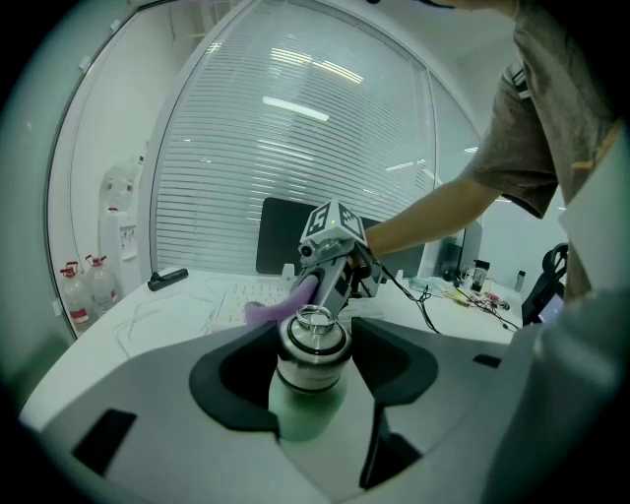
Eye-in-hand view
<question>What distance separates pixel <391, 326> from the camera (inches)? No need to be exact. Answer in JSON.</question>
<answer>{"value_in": 3}</answer>
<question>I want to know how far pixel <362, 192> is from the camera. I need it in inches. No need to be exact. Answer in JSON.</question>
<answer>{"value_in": 22}</answer>
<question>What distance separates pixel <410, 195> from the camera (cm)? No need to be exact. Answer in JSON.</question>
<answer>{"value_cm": 66}</answer>
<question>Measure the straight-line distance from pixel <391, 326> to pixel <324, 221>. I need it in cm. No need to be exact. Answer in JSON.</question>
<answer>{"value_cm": 17}</answer>
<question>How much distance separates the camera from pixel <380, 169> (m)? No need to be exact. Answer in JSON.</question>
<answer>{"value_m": 0.57}</answer>
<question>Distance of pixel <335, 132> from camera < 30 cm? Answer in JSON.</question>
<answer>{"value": false}</answer>
